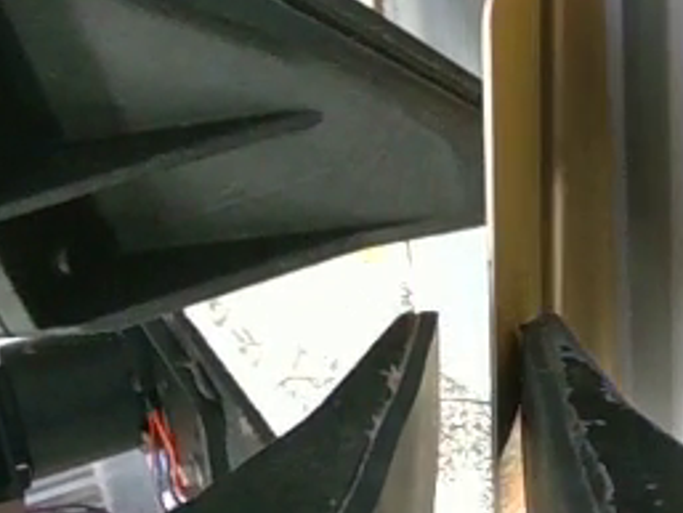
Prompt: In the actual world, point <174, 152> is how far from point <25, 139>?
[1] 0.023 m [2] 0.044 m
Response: [1] 0.023 m

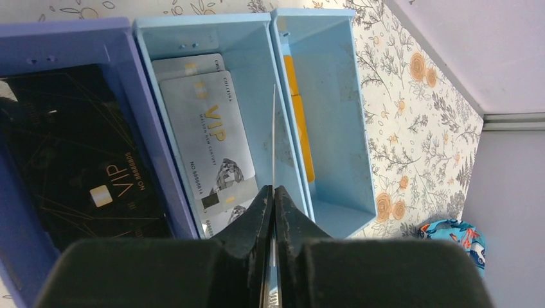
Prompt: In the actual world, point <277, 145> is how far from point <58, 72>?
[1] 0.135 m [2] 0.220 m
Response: [1] 0.135 m

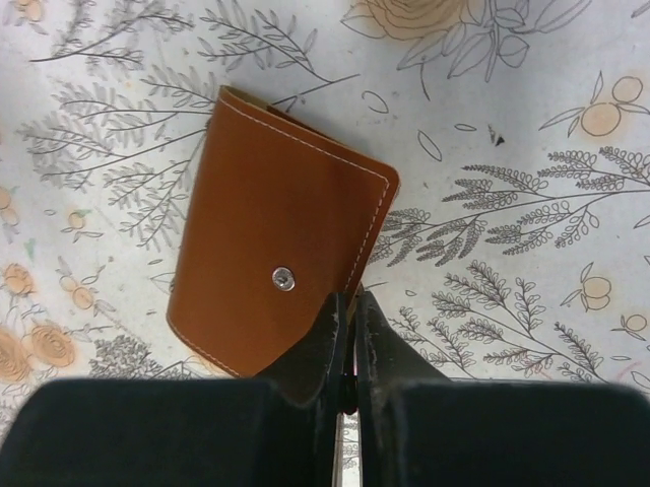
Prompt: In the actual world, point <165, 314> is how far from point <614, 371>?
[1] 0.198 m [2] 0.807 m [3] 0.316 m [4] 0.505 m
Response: [1] 0.198 m

